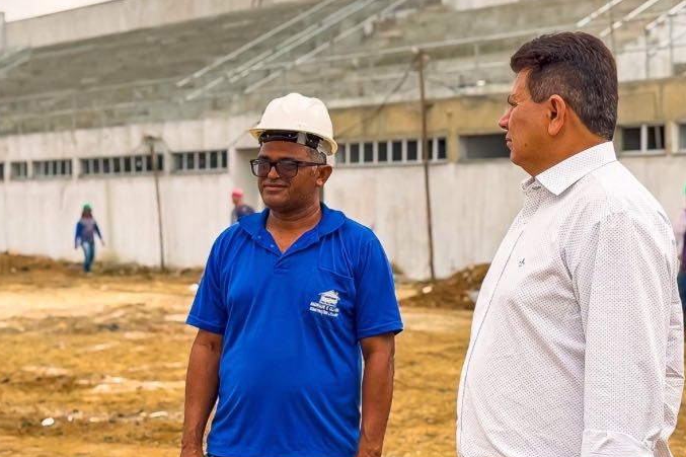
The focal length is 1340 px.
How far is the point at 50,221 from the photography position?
34.9m

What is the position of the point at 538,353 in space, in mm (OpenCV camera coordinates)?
(433, 276, 2955)

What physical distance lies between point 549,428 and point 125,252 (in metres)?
29.6

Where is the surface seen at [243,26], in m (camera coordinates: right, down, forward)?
(-2.99, -6.08, 40.60)

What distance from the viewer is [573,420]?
293 cm

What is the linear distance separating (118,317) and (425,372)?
7004mm

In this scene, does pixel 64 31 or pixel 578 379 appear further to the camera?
pixel 64 31

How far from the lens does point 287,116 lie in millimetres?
4434

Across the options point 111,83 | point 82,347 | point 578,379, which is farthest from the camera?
point 111,83

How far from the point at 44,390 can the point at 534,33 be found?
15536mm

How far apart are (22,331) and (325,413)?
14825 mm

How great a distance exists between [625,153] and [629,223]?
18057 millimetres

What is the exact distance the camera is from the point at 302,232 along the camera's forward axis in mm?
4383

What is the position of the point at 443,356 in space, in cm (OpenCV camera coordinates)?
(113, 144, 1510)

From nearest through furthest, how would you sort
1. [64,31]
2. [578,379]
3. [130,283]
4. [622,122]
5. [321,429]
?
[578,379] < [321,429] < [622,122] < [130,283] < [64,31]

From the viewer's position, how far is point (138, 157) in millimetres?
32163

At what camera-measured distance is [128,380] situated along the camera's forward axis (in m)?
13.6

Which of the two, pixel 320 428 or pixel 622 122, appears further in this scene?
pixel 622 122

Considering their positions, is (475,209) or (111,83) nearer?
(475,209)

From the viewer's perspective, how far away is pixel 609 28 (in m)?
23.0

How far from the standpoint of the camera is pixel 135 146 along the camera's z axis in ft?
105

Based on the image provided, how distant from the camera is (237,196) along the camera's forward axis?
835 inches

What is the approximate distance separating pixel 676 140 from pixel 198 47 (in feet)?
75.7
